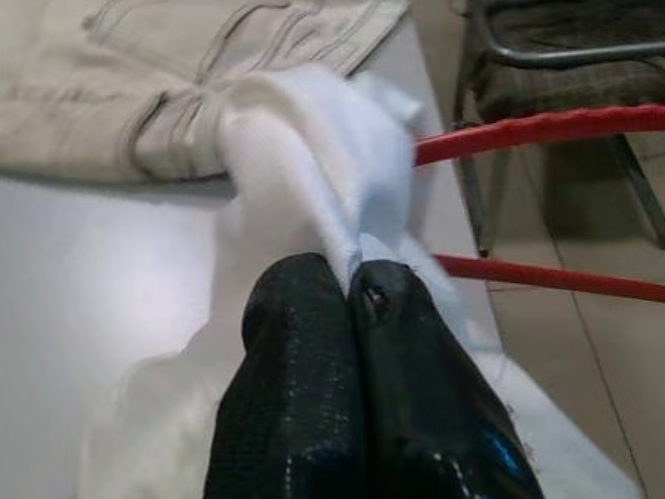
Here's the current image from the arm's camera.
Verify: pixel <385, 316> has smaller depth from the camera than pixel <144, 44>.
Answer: yes
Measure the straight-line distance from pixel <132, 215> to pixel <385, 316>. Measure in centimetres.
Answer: Measured point to point, pixel <132, 215> and pixel <385, 316> are 38.5 cm apart.
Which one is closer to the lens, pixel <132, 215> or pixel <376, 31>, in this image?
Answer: From the camera's viewpoint, the closer of pixel <132, 215> and pixel <376, 31> is pixel <132, 215>.
